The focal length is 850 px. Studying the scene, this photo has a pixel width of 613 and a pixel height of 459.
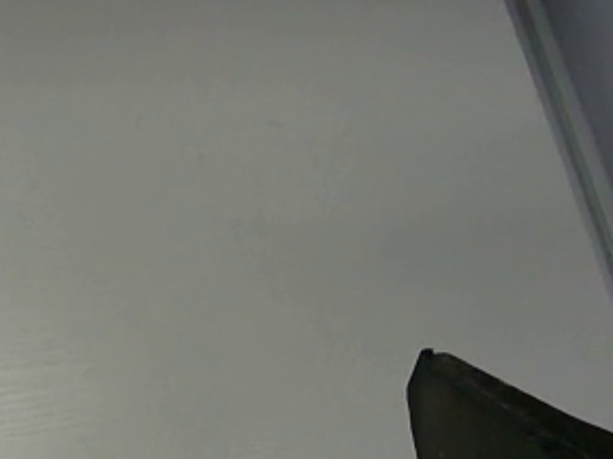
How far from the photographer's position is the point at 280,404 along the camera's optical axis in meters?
0.476

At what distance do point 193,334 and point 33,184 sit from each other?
0.144 metres

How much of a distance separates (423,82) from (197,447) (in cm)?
28.7

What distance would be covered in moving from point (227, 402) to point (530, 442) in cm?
38.2

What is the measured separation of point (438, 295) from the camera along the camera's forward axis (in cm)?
51.7

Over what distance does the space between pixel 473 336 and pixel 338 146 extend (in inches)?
5.73

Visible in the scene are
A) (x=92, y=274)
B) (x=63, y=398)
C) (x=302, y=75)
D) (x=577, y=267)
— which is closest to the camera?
(x=63, y=398)

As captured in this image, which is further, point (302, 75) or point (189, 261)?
point (302, 75)

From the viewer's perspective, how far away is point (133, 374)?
0.473m

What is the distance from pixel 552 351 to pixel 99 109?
0.316 metres

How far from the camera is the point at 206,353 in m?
0.484

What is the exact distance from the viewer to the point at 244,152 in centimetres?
54.7

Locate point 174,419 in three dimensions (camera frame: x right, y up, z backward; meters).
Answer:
(-0.074, -0.107, -0.464)

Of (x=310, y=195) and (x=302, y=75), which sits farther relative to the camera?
(x=302, y=75)

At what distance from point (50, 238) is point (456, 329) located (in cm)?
24.8

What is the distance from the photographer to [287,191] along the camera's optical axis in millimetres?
538

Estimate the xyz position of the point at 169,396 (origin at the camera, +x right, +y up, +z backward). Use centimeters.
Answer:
(-7.7, -9.4, -47.0)

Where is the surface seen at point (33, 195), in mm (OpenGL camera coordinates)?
(-173, 22, -516)

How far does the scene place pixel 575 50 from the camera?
630 millimetres

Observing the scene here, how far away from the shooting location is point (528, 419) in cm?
11.0

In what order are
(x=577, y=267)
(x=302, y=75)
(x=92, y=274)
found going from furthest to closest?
(x=302, y=75) > (x=577, y=267) > (x=92, y=274)

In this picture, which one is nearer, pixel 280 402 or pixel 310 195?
pixel 280 402

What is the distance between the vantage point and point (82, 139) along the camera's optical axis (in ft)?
1.766
